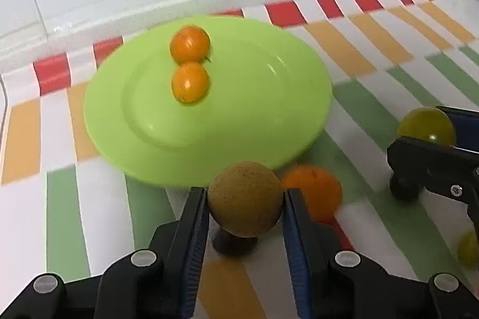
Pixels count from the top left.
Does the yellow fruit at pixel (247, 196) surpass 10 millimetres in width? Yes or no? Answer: yes
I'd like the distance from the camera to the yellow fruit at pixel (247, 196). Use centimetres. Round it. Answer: 11 centimetres
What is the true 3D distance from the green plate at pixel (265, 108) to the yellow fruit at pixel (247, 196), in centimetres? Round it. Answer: 18 centimetres
